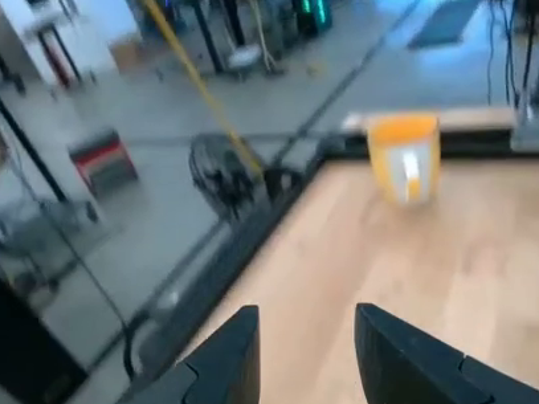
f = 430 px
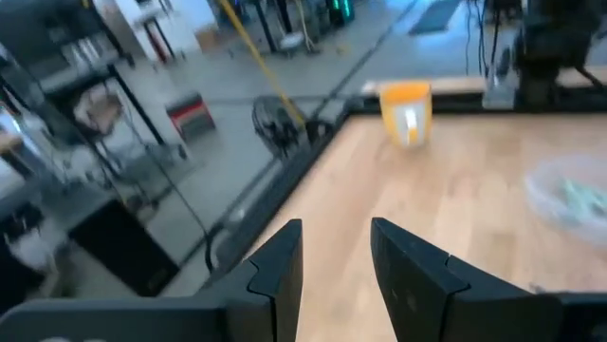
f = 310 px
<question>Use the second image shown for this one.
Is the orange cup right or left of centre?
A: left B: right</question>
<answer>B</answer>
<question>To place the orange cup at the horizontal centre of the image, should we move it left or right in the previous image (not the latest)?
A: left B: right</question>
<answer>A</answer>
